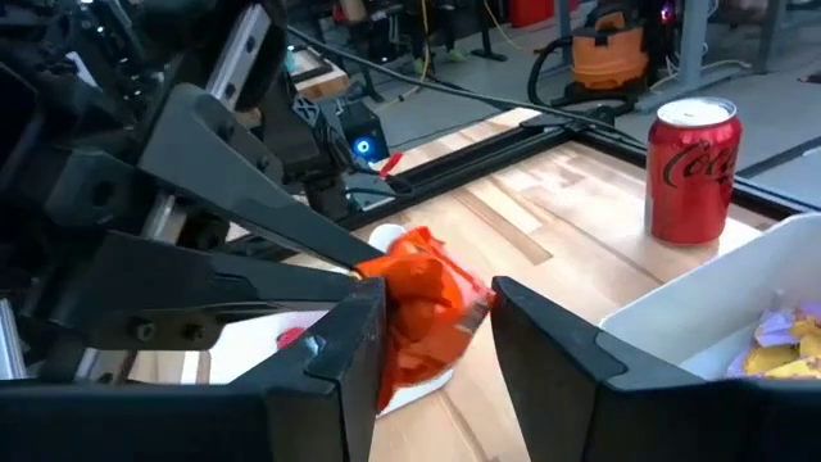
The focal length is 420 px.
Given that the orange candy packet at (x=440, y=297) won't move, must the red soda can at (x=694, y=143) go left or right to reach it? left
What depth direction, closer to the camera or farther from it, takes the orange candy packet at (x=440, y=297) to the red soda can at (x=694, y=143)? farther
Judging by the image, which way, down or up, should the orange candy packet at (x=440, y=297) go to reach the red soda can at (x=694, y=143)? up
